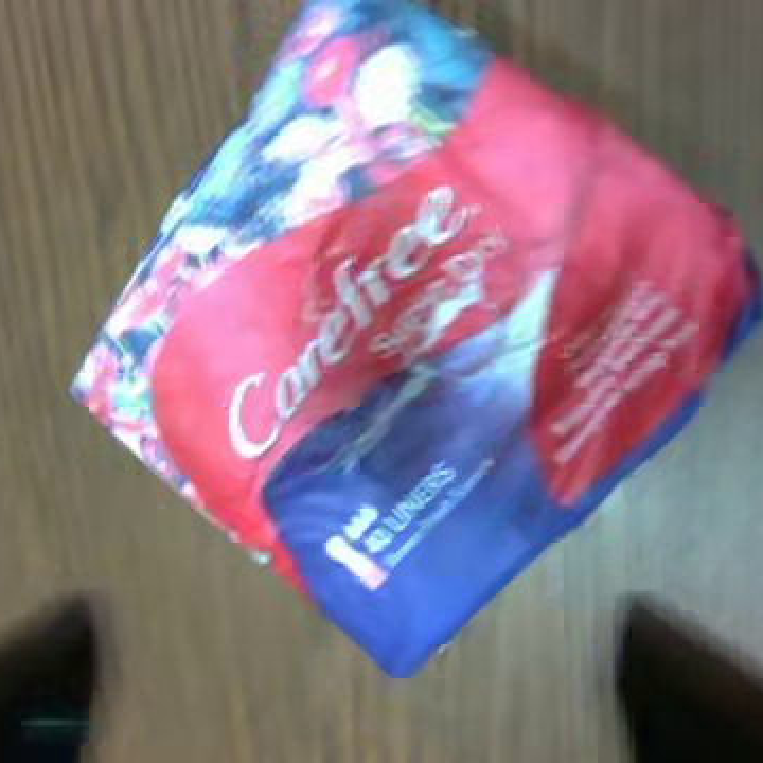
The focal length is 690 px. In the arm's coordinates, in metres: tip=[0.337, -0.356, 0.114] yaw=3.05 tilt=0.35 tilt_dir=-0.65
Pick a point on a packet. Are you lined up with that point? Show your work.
Packet: pixel (437, 308)
Spot straight below the gripper: (436, 478)
Gap right in the image ≈ -0.001 m
Gap up in the image ≈ 0.037 m
Image right, in the arm's axes = (cos(yaw), sin(yaw)) = (cos(3.05), sin(3.05)) = (-0.996, 0.091)
Image up, in the arm's axes = (-sin(yaw), cos(yaw)) = (-0.091, -0.996)
Move = gap right · image right + gap up · image up = -0.001 · (-0.996, 0.091) + 0.037 · (-0.091, -0.996) = (-0.002, -0.037) m
Target = tip + move = (0.337, -0.356) + (-0.002, -0.037) = (0.335, -0.393) m
Distance to move = √((-0.002)² + (-0.037)²) = 0.037 m
Lined up (within 0.02 m)? 0.037 ≥ 0.02, so no
